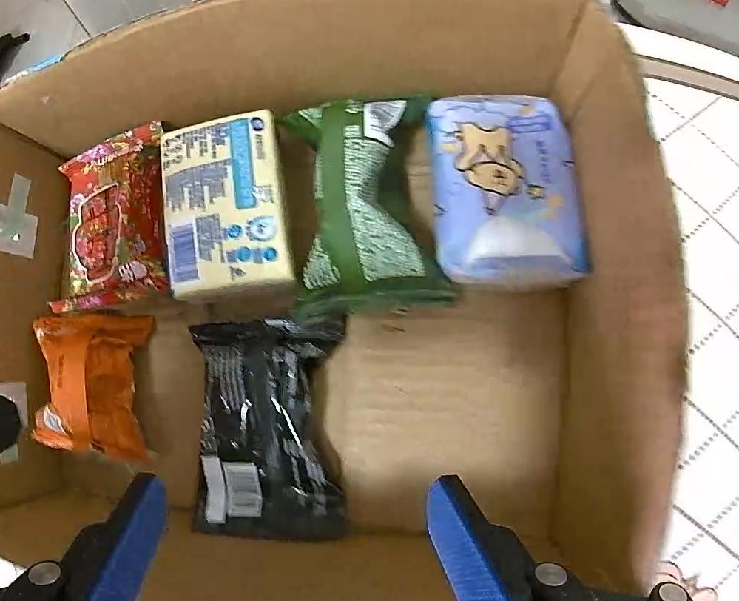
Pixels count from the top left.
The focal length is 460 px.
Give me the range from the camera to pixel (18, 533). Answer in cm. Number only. 15.5
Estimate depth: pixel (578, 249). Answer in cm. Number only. 18.6
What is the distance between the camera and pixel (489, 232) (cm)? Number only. 18.8
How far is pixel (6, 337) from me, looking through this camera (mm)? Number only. 202
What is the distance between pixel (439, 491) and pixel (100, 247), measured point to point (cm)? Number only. 21.7
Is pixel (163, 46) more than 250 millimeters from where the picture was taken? No.
